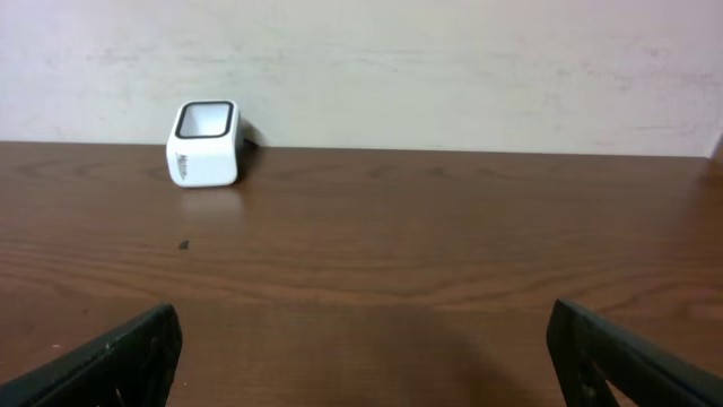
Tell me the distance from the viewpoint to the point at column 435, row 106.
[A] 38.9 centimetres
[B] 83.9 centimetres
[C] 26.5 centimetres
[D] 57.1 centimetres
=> D
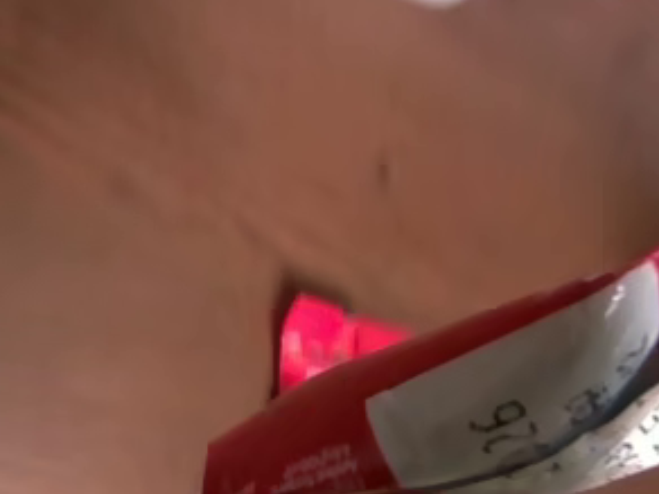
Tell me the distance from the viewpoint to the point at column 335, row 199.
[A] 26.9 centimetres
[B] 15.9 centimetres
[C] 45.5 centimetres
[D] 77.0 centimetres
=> C
